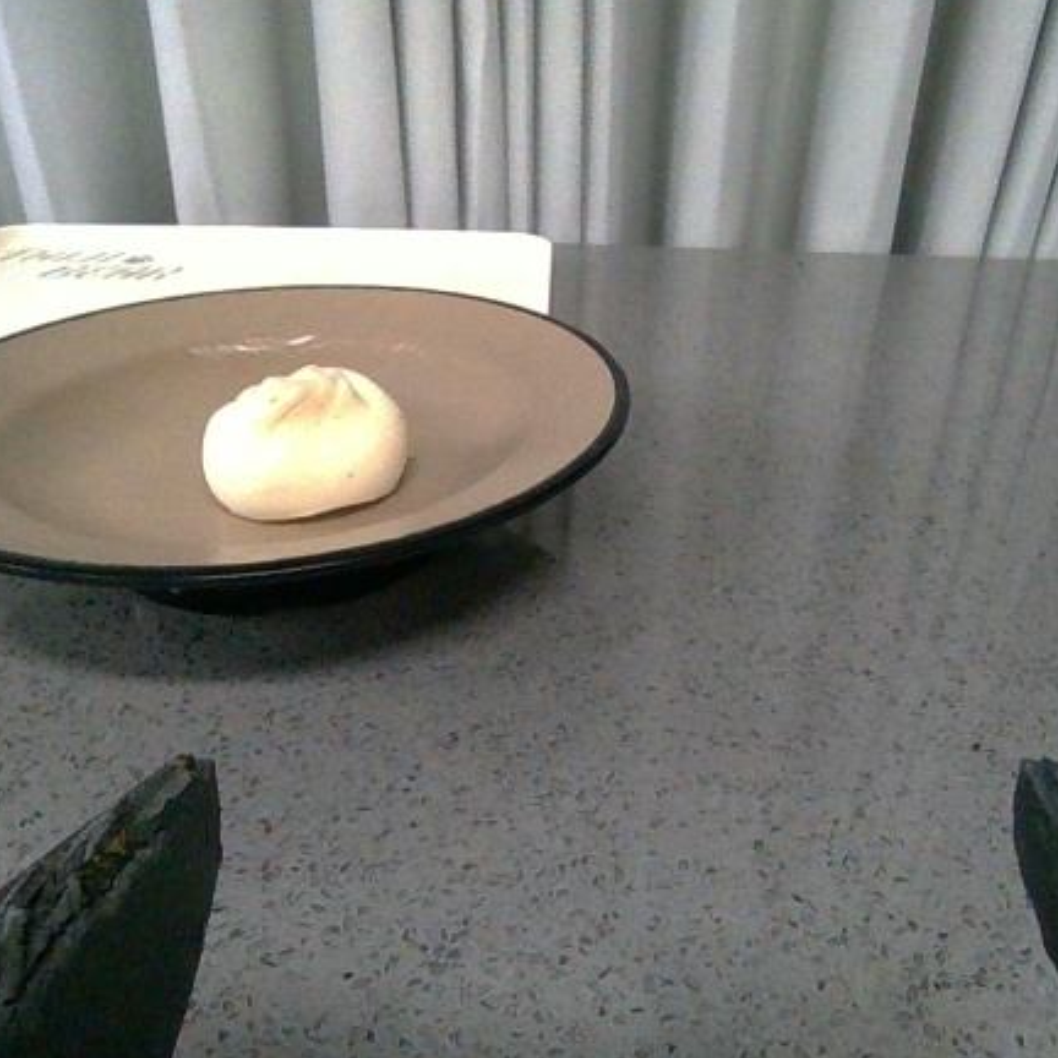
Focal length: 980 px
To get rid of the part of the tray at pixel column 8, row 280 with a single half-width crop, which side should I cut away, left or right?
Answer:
Left.
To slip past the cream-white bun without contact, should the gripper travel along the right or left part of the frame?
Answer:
Right.
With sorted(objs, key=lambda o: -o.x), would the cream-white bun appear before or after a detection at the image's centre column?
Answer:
After.
